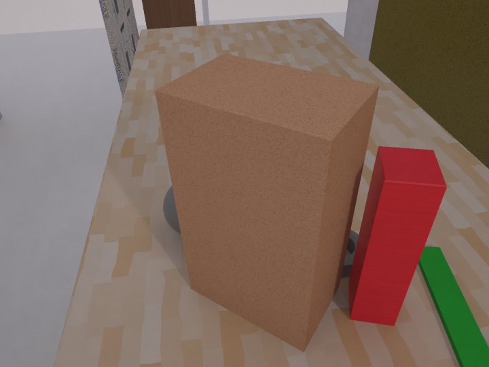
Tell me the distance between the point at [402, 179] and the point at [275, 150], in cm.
9

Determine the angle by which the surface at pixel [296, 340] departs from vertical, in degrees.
0

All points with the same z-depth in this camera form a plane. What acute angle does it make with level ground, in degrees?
52

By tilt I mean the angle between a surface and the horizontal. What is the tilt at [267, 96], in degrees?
0

